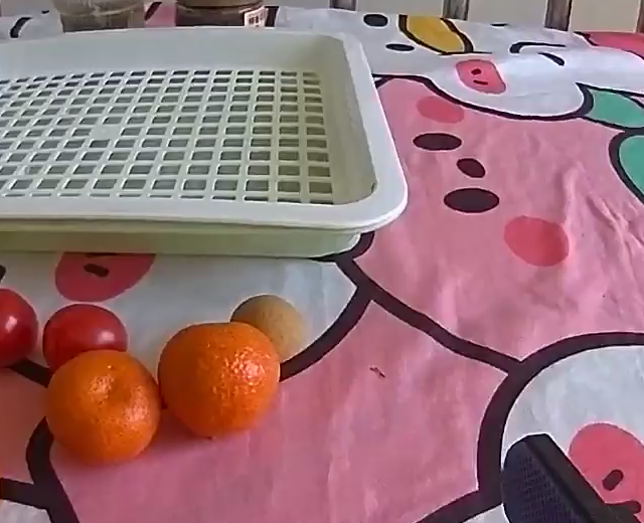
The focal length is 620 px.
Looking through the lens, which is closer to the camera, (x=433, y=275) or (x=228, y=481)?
(x=228, y=481)

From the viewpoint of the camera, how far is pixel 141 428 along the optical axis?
0.178 m

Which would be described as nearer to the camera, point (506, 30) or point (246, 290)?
point (246, 290)

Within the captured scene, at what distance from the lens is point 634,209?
0.332 meters

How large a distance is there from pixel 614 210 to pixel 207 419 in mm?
260

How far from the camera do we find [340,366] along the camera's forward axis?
228 mm

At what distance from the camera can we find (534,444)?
0.348ft

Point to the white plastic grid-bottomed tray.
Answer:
(344, 202)

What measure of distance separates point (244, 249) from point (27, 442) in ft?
0.411

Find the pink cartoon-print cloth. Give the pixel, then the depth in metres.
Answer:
(445, 393), 0.221 metres

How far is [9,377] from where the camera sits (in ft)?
0.688

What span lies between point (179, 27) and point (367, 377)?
327 mm

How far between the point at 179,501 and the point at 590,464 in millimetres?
141

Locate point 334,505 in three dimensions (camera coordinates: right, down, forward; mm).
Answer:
(5, 76, 183)

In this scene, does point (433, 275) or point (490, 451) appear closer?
point (490, 451)

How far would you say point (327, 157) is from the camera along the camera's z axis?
33.1 cm

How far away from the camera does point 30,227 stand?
23.5 cm

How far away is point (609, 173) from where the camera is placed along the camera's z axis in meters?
0.363

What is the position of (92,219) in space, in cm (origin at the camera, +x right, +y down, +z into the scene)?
(-9.2, -1.7, 23.7)
